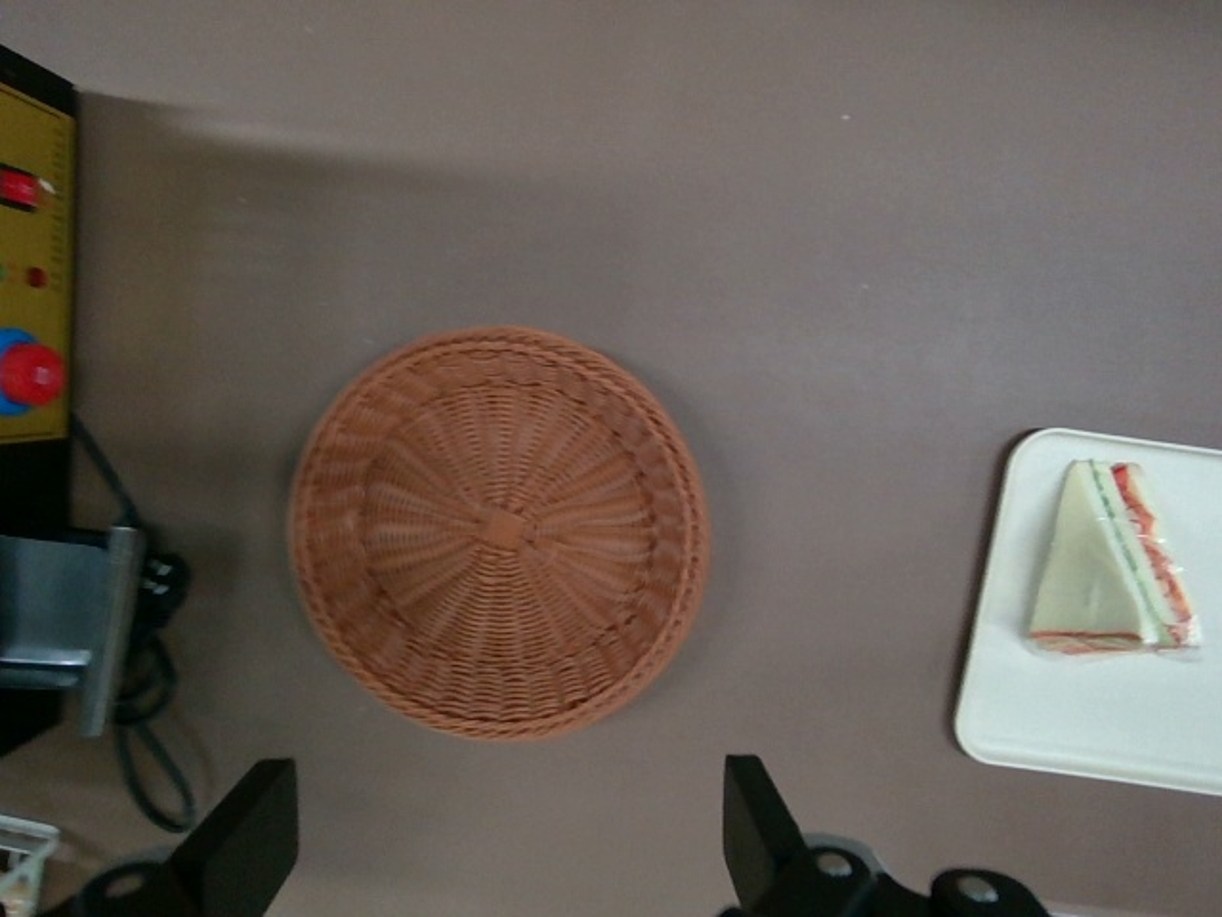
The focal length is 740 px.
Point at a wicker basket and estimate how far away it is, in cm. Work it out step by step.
Location: (503, 516)
Endpoints: (291, 533), (707, 533)
Apparent size = 707 - 291 = 416 px
Physical size ≈ 29.0 cm
Distance from the camera = focal length × physical size / apparent size = 740 × 29.0 / 416 = 51.6 cm
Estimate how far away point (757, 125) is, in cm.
53.7
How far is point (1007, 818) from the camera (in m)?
0.59
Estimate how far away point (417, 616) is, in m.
0.56
